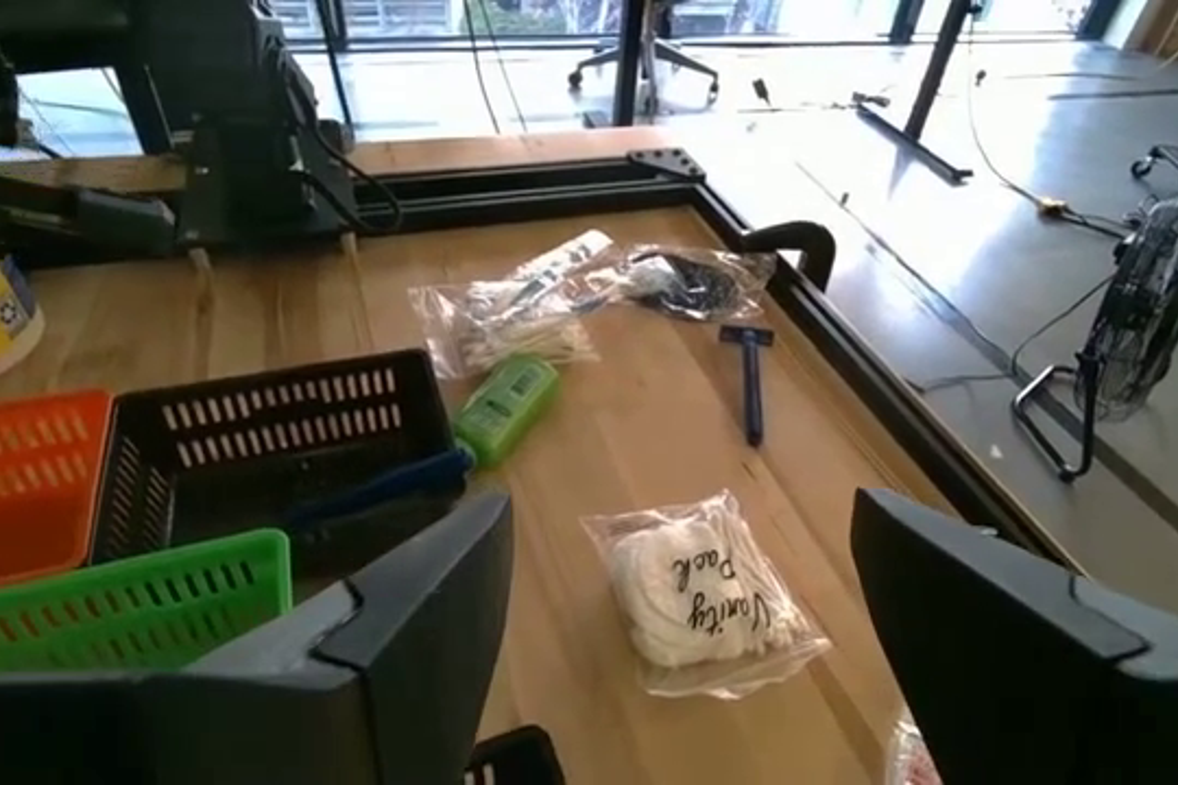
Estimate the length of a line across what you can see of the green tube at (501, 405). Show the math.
Actual span ≈ 3.9 cm
Opposite edges: (478, 386), (528, 428)
Apparent span = sqrt((528 - 478)^2 + (428 - 386)^2) = 65 px
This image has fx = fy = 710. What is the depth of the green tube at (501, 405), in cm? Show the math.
Depth = focal length * actual span / apparent span = 710 * 3.9 / 65 = 42.6 cm
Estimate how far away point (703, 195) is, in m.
0.650
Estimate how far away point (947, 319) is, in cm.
213.0
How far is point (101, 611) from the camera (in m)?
0.282
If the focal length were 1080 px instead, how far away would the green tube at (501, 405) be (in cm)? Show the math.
Depth = focal length * actual span / apparent span = 1080 * 3.9 / 65 = 64.8 cm
